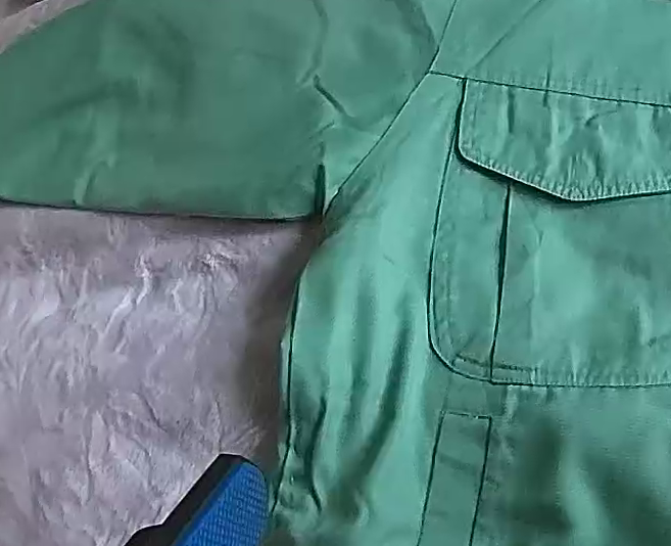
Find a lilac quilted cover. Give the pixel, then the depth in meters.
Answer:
(90, 318), 0.352 meters

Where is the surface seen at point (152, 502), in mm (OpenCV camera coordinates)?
(-99, 113, 298)

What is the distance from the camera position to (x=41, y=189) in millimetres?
401

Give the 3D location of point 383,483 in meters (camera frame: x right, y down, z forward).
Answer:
(0.017, 0.088, 0.257)

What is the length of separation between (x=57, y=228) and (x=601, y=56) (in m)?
0.348

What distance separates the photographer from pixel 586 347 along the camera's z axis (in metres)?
0.255

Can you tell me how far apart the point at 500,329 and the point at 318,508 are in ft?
0.373

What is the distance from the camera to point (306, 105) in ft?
1.153

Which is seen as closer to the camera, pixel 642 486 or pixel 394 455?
pixel 642 486

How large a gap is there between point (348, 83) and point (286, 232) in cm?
9.2

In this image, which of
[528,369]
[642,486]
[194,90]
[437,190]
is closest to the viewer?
[642,486]

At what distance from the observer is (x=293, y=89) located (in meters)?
0.356

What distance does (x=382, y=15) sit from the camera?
360 mm

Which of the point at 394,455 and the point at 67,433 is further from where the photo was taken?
the point at 67,433

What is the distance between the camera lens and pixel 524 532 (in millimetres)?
234

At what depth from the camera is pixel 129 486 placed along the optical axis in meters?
0.304

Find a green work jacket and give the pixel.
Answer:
[621, 318]

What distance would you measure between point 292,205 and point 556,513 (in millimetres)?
202

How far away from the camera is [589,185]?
0.935ft
